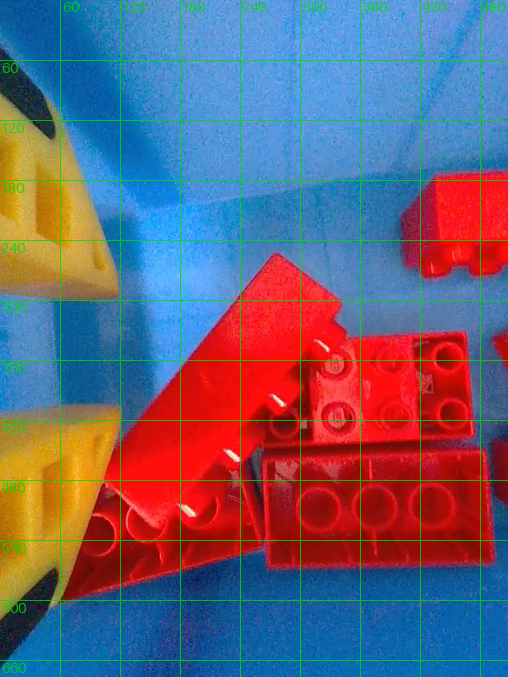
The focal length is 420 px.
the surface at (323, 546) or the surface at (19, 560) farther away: the surface at (323, 546)
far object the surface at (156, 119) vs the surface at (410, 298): the surface at (410, 298)
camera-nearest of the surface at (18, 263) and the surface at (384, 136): the surface at (18, 263)
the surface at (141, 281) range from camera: 150 mm
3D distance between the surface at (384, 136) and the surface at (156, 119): 68 mm
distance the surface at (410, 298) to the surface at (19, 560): 130 mm
